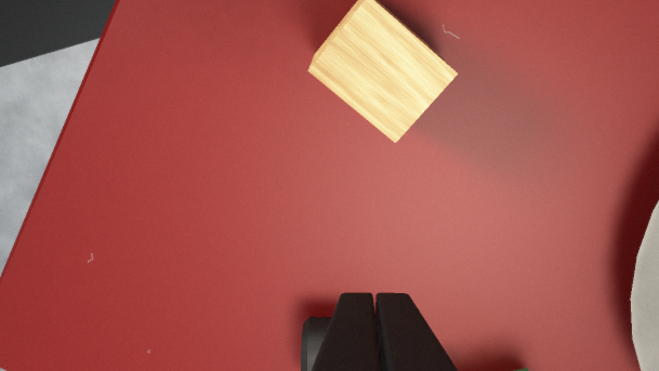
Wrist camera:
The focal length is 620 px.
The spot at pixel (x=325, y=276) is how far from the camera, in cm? Around 27.6 cm.
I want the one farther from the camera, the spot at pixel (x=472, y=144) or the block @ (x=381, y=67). The spot at pixel (x=472, y=144), by depth.
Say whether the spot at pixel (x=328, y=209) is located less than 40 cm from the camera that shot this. Yes
